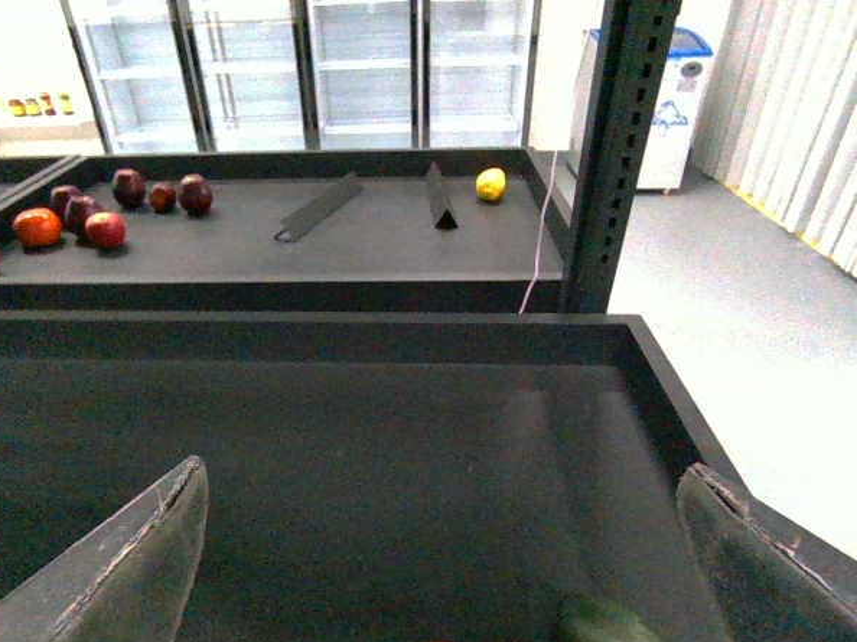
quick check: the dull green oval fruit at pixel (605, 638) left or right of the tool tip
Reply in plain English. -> To reach the dull green oval fruit at pixel (605, 638), the hand has to go right.
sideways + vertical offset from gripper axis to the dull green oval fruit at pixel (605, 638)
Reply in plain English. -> To line the gripper up with the dull green oval fruit at pixel (605, 638) in its own frame, it should move 14.8 cm right and 32.8 cm down.
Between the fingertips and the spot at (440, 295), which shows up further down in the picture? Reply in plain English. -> In the picture, the fingertips appear further down.
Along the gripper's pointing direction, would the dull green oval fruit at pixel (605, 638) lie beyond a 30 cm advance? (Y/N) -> N
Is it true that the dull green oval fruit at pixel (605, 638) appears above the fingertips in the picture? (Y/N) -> N.
